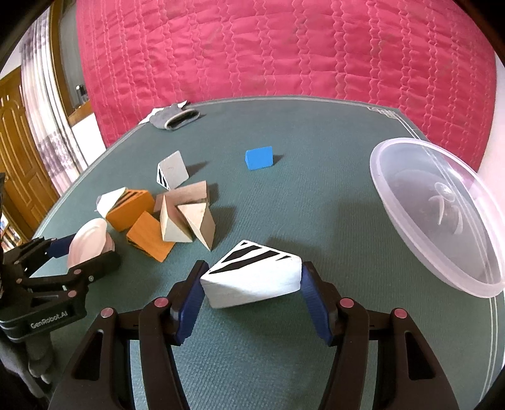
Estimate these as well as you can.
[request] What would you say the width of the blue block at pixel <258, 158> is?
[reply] 32 millimetres
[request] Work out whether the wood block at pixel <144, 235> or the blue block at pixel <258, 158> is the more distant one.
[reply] the blue block
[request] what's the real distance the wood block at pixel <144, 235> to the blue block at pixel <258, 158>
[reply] 145 millimetres
